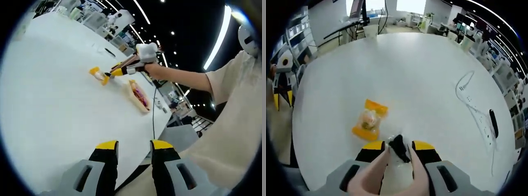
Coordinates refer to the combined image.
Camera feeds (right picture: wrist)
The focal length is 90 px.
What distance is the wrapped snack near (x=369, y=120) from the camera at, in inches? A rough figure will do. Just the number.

6

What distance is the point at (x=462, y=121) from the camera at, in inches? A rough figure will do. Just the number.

7

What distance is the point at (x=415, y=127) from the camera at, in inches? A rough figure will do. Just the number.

6

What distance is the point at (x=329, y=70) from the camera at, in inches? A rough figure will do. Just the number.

9

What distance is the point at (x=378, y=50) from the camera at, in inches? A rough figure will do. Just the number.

11

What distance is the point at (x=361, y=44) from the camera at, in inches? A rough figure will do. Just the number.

12

